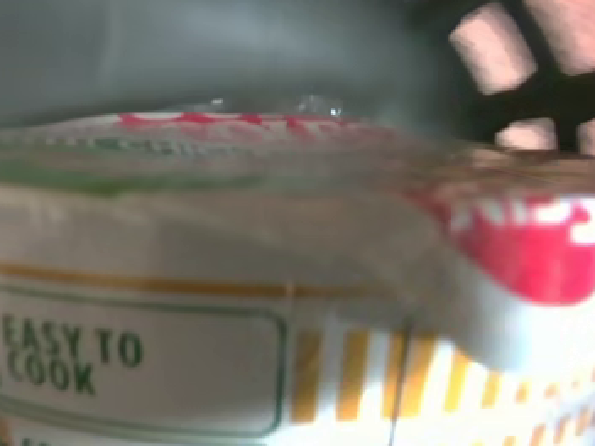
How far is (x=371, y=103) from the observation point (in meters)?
0.168

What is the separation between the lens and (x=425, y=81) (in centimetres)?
17.2

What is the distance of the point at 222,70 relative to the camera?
152 mm

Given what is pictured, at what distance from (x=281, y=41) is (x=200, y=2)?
0.025 metres

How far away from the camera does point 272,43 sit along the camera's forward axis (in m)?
0.158

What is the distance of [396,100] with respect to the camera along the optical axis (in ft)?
0.559

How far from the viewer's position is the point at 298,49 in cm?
16.0

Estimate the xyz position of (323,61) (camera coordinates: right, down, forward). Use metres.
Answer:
(0.007, -0.046, 0.163)

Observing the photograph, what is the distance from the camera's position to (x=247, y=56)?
0.155m

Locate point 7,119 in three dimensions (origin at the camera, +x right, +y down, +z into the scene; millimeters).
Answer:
(-73, -26, 132)

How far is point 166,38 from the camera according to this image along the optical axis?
144 mm

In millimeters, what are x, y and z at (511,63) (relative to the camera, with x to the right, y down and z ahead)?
(65, -48, 178)

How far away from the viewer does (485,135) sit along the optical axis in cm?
18.0
